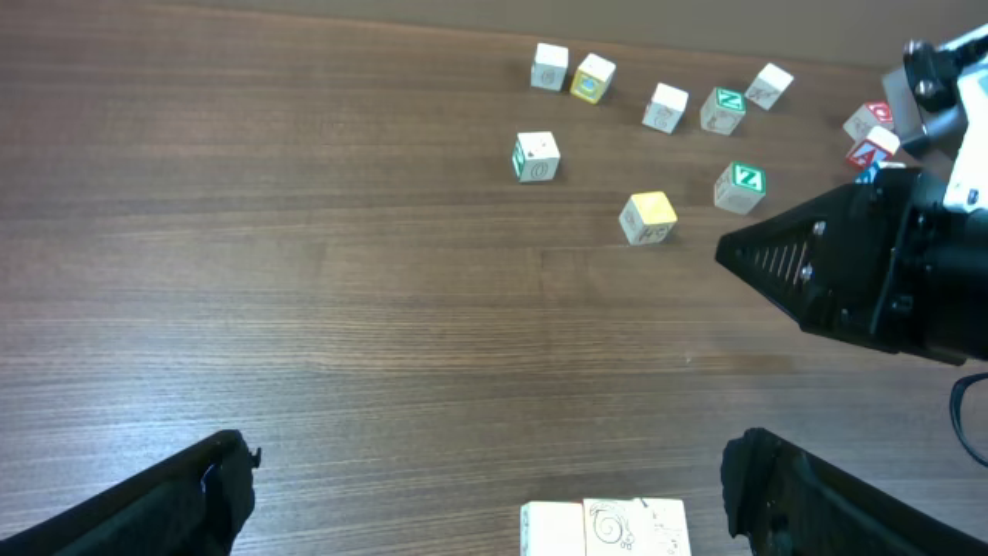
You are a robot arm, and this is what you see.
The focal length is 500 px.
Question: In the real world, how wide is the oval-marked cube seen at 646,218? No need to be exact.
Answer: 39 mm or so.

